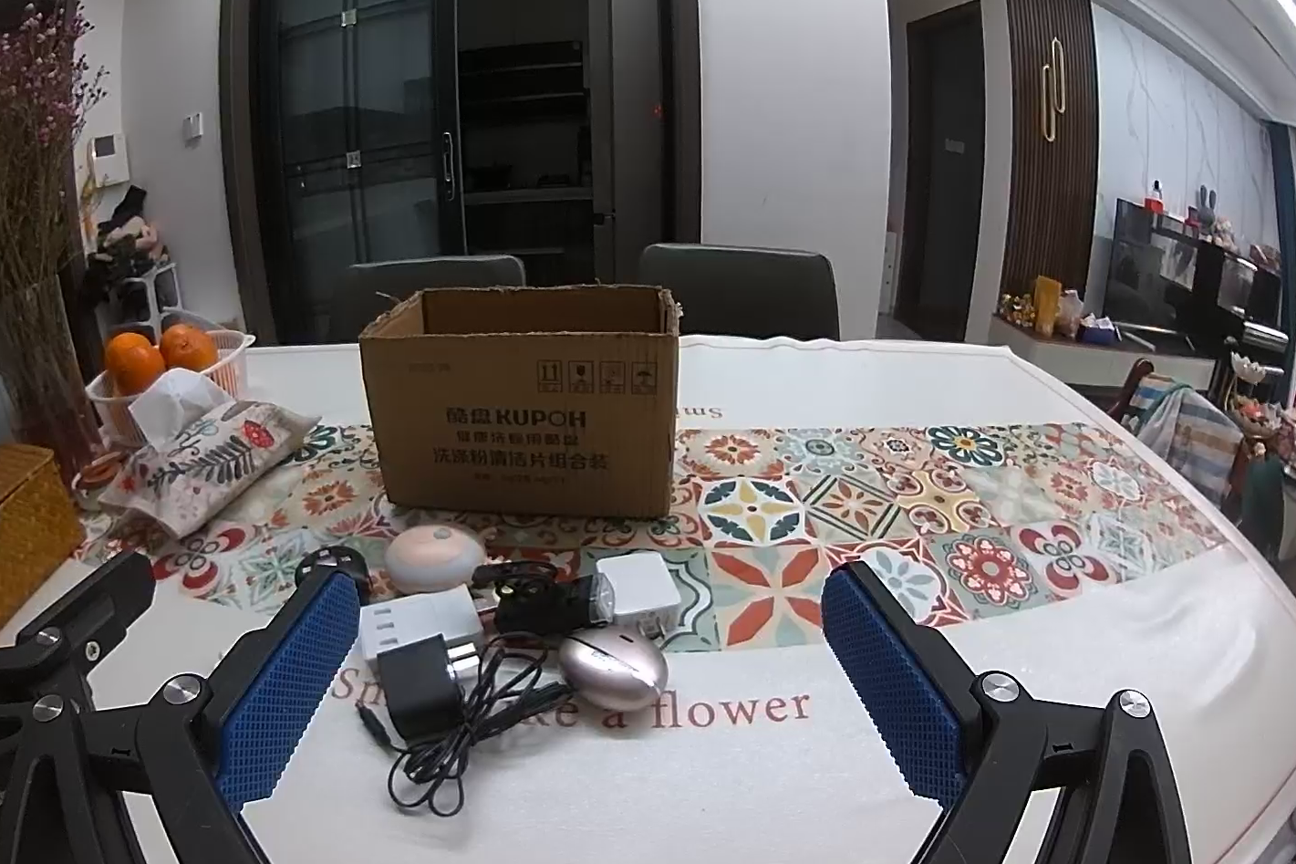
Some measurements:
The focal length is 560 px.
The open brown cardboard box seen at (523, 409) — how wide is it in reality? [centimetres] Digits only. 22.8
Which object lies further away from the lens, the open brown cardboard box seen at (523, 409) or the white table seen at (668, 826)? open brown cardboard box
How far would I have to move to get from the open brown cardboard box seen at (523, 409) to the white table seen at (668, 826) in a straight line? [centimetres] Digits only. 27.9
